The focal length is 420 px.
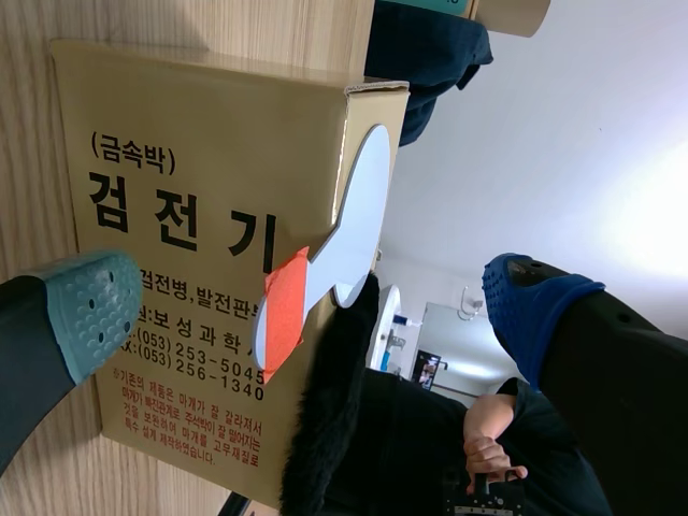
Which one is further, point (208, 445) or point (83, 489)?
point (83, 489)

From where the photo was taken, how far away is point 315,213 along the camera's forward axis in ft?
0.418

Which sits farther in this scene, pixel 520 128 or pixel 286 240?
pixel 520 128

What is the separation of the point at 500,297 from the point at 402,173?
1.753 meters

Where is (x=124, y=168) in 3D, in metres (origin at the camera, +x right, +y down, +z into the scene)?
(-0.077, -0.030, 0.142)

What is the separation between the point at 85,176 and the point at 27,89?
31 mm

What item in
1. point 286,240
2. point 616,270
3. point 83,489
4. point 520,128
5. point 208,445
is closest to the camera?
point 286,240

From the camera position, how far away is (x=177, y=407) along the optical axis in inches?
7.10

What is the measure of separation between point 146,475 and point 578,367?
0.899 ft

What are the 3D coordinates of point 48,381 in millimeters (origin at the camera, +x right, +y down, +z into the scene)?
(-58, 24, 80)

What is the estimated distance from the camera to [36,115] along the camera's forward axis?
138 millimetres

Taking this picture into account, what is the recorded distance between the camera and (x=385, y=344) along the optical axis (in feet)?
8.304

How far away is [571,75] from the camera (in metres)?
1.106

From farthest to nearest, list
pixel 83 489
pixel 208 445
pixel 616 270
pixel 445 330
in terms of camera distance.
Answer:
1. pixel 445 330
2. pixel 616 270
3. pixel 83 489
4. pixel 208 445

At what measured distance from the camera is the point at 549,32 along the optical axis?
40.34 inches

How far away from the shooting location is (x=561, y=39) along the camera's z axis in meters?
1.028

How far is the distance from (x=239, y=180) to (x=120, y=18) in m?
0.092

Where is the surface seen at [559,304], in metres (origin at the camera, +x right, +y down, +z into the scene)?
(0.043, 0.010, 0.087)

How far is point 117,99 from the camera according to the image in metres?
0.132

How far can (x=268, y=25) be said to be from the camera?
263mm

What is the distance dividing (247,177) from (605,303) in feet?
0.327

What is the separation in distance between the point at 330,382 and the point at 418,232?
215.5cm

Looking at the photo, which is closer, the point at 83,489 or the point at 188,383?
the point at 188,383
